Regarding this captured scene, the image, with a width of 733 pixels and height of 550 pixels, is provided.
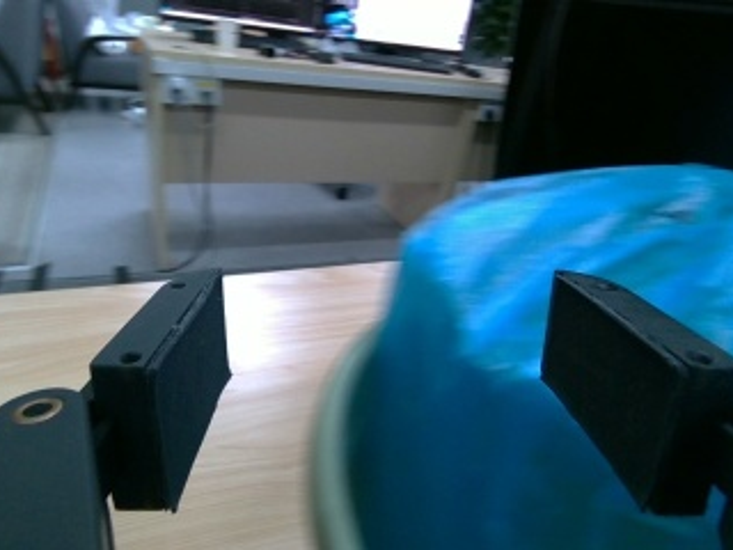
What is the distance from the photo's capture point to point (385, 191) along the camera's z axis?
261.0 centimetres

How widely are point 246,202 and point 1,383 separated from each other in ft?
6.85

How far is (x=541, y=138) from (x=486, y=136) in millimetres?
488

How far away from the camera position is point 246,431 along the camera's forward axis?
38.4 centimetres

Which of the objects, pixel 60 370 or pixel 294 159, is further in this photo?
pixel 294 159

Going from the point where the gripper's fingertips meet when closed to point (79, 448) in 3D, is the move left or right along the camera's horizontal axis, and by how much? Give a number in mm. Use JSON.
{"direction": "left", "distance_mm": 38}

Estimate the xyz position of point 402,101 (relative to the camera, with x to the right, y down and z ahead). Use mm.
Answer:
(127, -627, 1803)

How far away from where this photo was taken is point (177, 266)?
5.874 feet

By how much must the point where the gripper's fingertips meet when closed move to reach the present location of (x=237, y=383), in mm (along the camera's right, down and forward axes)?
(-118, 88, 315)

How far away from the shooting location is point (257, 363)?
456 mm

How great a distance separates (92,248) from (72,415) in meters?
2.00

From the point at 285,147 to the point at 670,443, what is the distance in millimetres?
1727

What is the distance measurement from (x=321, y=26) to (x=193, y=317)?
219.2 centimetres

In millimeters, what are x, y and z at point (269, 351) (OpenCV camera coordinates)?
(-93, 73, 471)

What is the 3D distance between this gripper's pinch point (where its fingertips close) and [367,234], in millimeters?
2224

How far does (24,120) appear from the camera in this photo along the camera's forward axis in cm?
290.7

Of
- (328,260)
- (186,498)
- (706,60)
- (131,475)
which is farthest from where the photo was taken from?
(328,260)

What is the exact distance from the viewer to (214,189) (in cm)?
247.7

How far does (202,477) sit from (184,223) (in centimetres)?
190.5

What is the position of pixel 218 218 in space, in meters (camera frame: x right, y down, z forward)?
(-0.665, -0.253, 2.198)

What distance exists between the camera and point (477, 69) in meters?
2.06

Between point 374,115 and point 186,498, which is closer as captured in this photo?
point 186,498

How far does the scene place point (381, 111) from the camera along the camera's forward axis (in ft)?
5.86

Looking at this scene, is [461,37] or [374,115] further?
[461,37]

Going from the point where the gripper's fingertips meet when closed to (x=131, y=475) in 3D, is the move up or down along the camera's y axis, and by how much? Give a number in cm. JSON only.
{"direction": "down", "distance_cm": 2.3}

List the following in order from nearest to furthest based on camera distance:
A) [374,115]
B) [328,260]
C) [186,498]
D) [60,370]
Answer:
1. [186,498]
2. [60,370]
3. [374,115]
4. [328,260]

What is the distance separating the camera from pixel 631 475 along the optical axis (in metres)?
0.08
